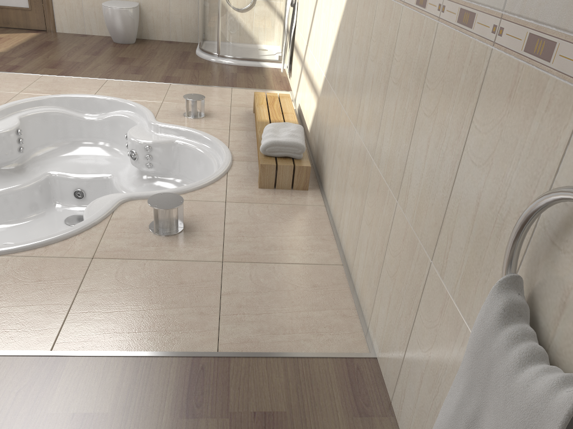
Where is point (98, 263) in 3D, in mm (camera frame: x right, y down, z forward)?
(-718, 189, 1893)

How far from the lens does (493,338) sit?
78cm

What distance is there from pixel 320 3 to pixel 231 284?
6.30 feet

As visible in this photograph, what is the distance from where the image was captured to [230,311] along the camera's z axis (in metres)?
1.73

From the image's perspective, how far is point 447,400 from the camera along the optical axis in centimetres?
92

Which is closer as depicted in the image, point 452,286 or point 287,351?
point 452,286

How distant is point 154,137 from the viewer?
3173 mm

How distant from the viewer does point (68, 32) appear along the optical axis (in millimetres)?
5394

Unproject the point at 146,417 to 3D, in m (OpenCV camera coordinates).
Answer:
(-0.37, 0.54, 1.33)

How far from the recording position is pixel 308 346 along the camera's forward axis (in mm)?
1614

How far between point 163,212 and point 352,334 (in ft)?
3.06

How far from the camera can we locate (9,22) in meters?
5.31

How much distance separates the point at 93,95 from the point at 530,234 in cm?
341

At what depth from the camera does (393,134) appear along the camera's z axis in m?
1.52

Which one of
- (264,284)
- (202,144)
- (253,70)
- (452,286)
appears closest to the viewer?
(452,286)

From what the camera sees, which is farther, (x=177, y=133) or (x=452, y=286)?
(x=177, y=133)

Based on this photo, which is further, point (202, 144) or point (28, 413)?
point (202, 144)

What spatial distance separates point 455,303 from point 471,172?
0.28m

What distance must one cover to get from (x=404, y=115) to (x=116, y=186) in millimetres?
2392

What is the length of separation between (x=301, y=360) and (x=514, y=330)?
35.5 inches

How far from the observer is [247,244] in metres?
2.10

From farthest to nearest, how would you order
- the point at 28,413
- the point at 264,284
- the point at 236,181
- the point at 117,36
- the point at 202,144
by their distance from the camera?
the point at 117,36
the point at 202,144
the point at 236,181
the point at 264,284
the point at 28,413

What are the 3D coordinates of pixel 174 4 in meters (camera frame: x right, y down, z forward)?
(-1.21, -2.27, 5.34)
